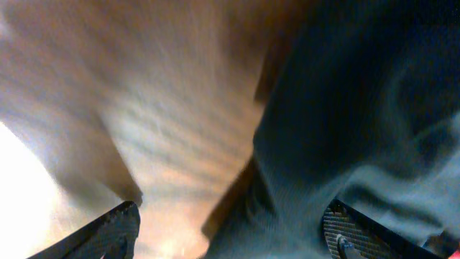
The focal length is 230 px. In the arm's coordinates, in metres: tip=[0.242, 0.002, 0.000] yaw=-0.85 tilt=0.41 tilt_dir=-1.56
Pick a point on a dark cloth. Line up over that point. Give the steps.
Dark cloth: at (331, 157)
Spot straight below the gripper: (219, 183)
Error right in the image ≈ 0.046 m
Error up in the image ≈ 0.016 m
Image right, in the arm's axes = (cos(yaw), sin(yaw)) = (cos(-0.85), sin(-0.85)) = (0.660, -0.751)
Image up, in the arm's axes = (-sin(yaw), cos(yaw)) = (0.751, 0.660)
Move = error right * image right + error up * image up = 0.046 * (0.660, -0.751) + 0.016 * (0.751, 0.660) = (0.042, -0.024) m
Target = tip + move = (0.242, 0.002) + (0.042, -0.024) = (0.284, -0.022) m
Length of the move = sqrt(0.042^2 + (-0.024)^2) = 0.048 m
Lined up already (within 0.02 m)? 0.048 >= 0.02, so no
